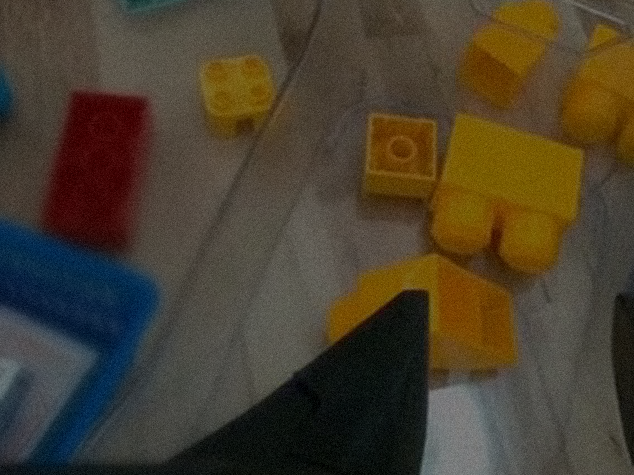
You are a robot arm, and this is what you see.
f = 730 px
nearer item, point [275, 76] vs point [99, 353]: point [99, 353]
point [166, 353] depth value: 0.314 m
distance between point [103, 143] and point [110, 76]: 0.055 m
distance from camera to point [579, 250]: 0.344 m
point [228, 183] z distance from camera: 0.348 m
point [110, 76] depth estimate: 0.367 m
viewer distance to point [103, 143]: 0.328 m
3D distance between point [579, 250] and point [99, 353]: 0.218 m
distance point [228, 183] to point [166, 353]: 0.082 m
